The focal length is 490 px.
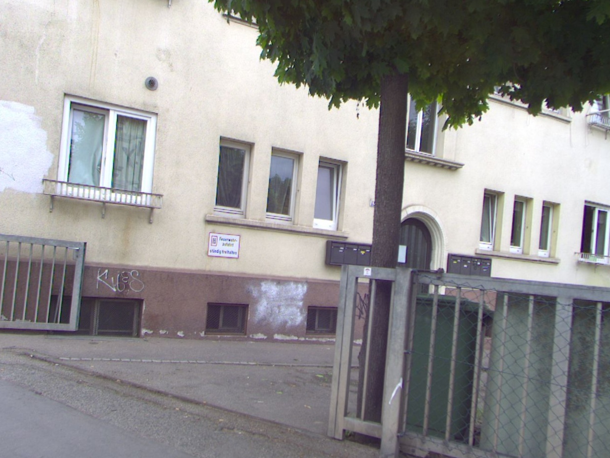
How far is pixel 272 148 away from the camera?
7718mm

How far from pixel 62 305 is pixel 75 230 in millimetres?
962

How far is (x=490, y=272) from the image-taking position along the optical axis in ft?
31.8

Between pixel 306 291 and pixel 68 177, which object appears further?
pixel 306 291

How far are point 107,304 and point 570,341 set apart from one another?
5.59 metres

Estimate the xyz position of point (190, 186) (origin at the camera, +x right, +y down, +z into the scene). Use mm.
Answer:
(-1677, -596, 7069)

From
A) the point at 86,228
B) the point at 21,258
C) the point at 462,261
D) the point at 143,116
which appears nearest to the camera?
the point at 21,258

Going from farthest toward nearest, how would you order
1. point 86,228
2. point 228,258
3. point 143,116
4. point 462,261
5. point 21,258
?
point 462,261 > point 228,258 > point 143,116 > point 86,228 > point 21,258

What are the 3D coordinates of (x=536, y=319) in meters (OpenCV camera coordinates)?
(1.40, 0.53, 3.03)

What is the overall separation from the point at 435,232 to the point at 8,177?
23.0ft

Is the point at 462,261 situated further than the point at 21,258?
Yes

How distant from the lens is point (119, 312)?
6.61m

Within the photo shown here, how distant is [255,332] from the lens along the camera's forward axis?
24.3 feet

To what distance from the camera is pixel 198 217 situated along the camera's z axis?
23.4ft

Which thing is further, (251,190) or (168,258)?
(251,190)

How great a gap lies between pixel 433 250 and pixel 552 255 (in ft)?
11.2

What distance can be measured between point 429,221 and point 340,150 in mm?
2161

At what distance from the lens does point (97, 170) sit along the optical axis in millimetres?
6559

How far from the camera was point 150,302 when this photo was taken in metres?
6.65

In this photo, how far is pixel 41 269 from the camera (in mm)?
5953

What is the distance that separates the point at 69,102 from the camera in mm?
6364

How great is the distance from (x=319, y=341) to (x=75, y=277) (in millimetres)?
3854

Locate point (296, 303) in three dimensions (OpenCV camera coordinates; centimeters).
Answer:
(-15, 113, 775)
